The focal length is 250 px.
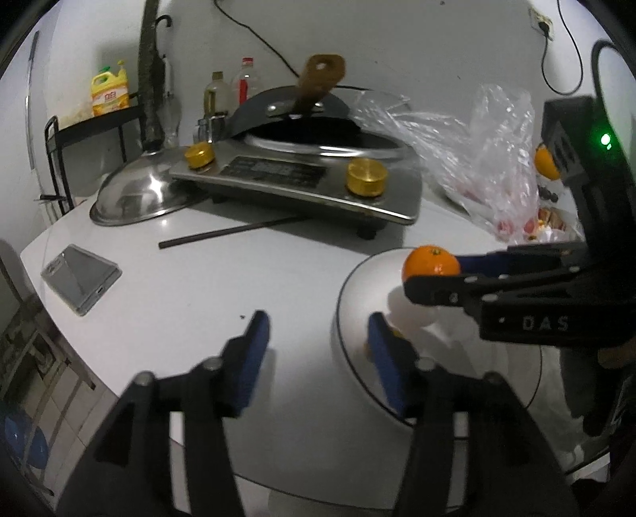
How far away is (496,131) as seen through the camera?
0.836 feet

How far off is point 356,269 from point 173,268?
0.181 m

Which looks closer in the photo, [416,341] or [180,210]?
[416,341]

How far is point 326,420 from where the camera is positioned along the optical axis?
122mm

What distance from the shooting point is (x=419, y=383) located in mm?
68

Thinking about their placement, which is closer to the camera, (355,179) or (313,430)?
(313,430)

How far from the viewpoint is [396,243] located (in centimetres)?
28.3

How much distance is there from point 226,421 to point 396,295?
161mm

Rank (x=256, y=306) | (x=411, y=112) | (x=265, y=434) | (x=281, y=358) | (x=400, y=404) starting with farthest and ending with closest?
(x=411, y=112) → (x=256, y=306) → (x=281, y=358) → (x=265, y=434) → (x=400, y=404)

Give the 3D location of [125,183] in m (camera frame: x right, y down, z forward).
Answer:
(-0.339, -0.131, 0.320)

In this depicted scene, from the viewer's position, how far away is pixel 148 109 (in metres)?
0.601

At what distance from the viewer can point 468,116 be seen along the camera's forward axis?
47.6 centimetres

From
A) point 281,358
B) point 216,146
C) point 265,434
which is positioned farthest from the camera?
point 216,146

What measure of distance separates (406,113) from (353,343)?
1.541 feet

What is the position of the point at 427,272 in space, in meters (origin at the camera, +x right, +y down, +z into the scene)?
(0.070, 0.009, 0.141)

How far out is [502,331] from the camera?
71 mm

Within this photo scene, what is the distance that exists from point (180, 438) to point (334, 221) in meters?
0.285

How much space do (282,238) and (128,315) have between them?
185 mm

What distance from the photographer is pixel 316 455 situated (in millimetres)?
103

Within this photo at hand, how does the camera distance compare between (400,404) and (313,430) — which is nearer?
(400,404)

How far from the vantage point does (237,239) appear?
269mm

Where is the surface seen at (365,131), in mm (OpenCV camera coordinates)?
(86, -221, 383)

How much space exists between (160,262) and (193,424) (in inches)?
8.89
